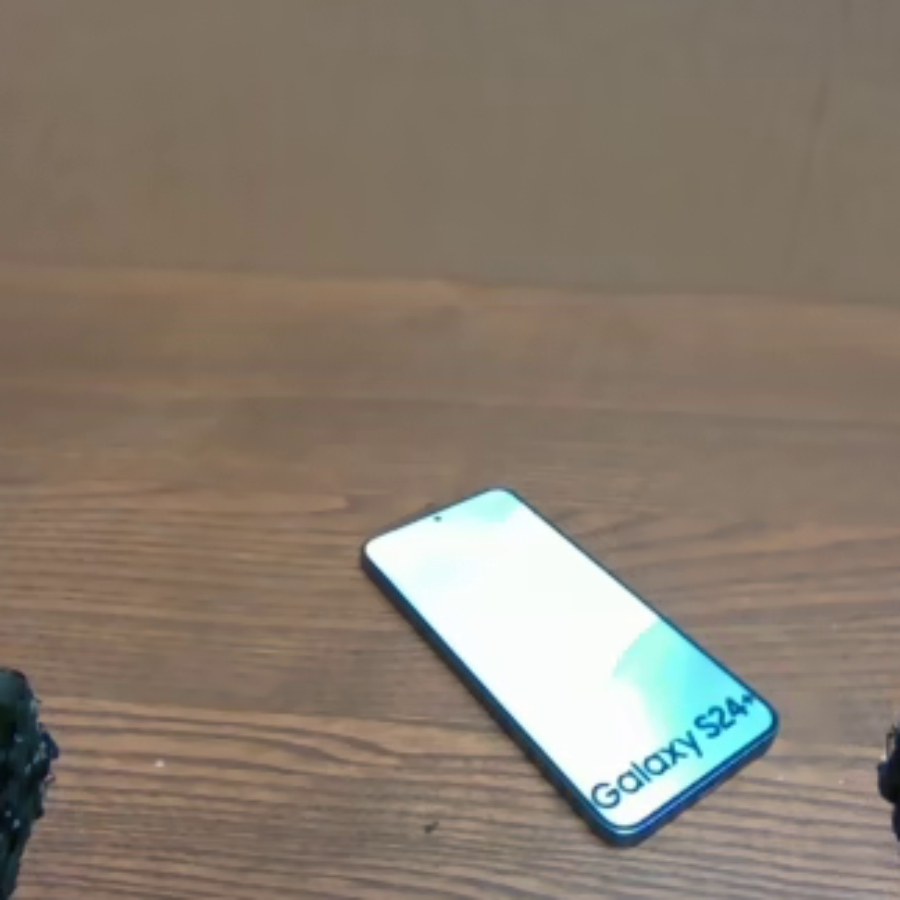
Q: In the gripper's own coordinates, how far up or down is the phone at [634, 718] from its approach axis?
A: 5.9 inches down
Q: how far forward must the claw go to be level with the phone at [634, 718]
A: 5.9 inches
